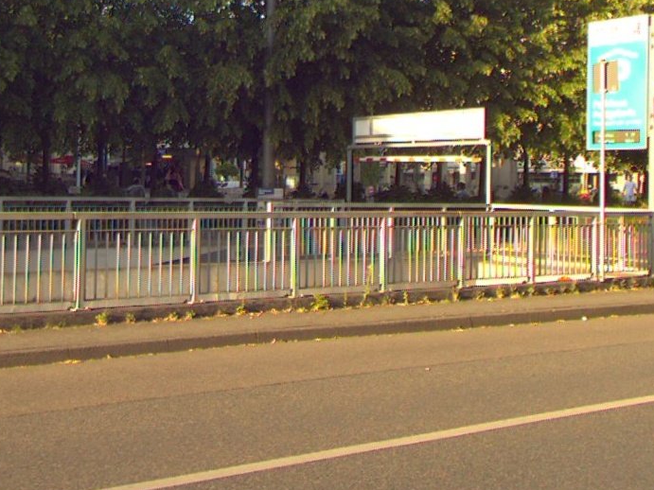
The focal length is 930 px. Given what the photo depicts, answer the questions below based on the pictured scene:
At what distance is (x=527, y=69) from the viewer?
25.0 m

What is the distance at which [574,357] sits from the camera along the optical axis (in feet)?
28.7

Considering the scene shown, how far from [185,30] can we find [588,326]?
13.1 metres

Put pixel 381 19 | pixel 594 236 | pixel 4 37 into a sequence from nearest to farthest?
pixel 594 236
pixel 4 37
pixel 381 19

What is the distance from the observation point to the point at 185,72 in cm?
2082

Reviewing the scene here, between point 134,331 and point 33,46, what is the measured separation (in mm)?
16106

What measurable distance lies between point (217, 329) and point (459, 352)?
7.21 ft

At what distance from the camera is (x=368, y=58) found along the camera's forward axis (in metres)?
22.4

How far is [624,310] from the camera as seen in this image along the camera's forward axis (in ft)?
41.5

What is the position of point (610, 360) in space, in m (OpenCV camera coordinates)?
(2.31, 0.91, 8.54)

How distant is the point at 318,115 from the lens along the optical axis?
73.3 feet

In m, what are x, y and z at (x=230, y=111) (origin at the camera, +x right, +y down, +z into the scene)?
(-2.45, -3.26, 23.49)

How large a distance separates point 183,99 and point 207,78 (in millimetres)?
1237

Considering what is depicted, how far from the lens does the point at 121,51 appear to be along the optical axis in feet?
64.2

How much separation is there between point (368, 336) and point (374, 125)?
477 inches

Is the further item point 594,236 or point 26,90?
point 26,90

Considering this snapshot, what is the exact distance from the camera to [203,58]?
20797 millimetres

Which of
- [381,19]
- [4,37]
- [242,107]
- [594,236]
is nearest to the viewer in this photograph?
[594,236]

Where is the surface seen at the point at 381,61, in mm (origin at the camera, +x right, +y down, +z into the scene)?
(1218, -4146, 22288)

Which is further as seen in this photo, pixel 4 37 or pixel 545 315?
pixel 4 37

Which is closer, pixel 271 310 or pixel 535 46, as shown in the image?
pixel 271 310

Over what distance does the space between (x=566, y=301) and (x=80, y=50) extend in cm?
1226

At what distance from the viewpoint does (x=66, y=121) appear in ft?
65.3
